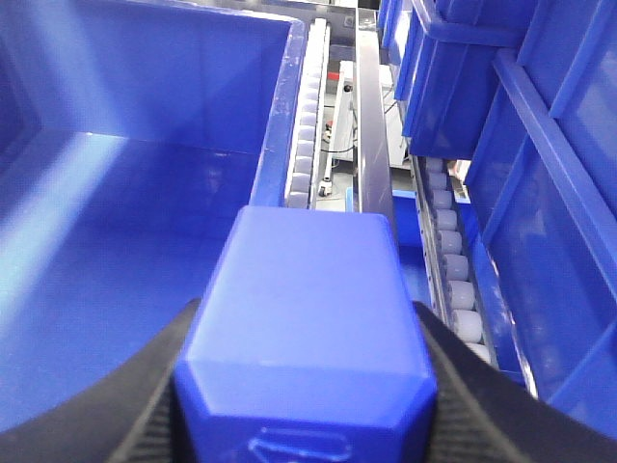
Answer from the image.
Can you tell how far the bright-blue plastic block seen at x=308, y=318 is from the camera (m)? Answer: 0.087 m
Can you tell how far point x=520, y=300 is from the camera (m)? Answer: 0.429 m
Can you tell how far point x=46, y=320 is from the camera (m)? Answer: 0.392 m
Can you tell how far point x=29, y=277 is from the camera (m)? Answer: 0.422 m
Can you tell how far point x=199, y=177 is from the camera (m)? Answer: 0.550 m
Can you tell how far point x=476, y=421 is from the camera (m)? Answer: 0.068 m
